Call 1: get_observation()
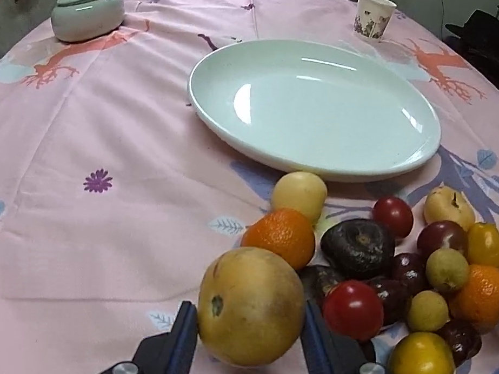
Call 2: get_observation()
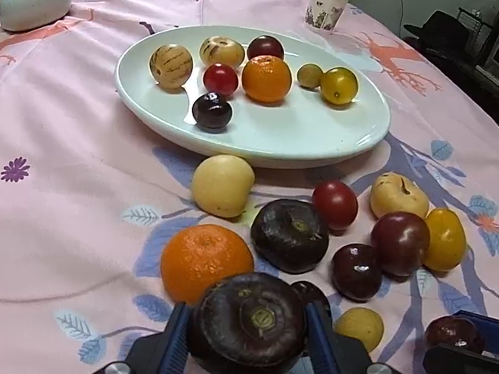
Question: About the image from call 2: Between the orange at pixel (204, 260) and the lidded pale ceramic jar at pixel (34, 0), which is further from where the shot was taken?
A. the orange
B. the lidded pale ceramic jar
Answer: B

